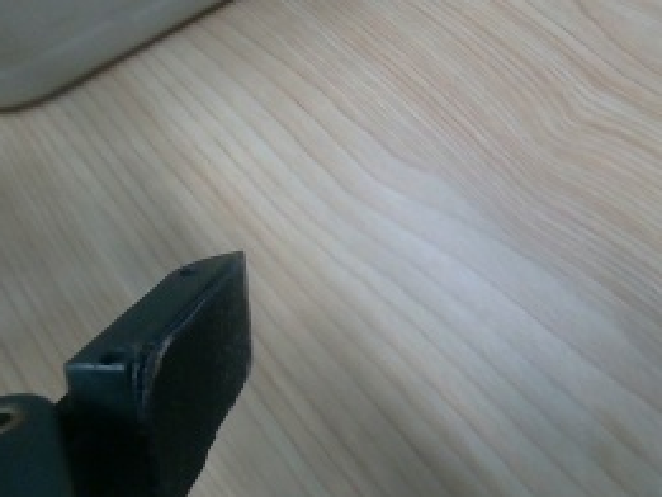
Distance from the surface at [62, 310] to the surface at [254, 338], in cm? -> Looks like 5.7 cm.
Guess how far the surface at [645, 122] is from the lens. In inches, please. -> It's 6.1 in away.
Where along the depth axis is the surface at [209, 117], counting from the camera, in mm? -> Estimated at 193 mm.
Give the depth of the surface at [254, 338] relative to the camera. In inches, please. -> It's roughly 5.7 in from the lens.
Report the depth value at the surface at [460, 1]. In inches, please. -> It's about 8.0 in away.
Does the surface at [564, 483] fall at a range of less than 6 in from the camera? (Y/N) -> Y
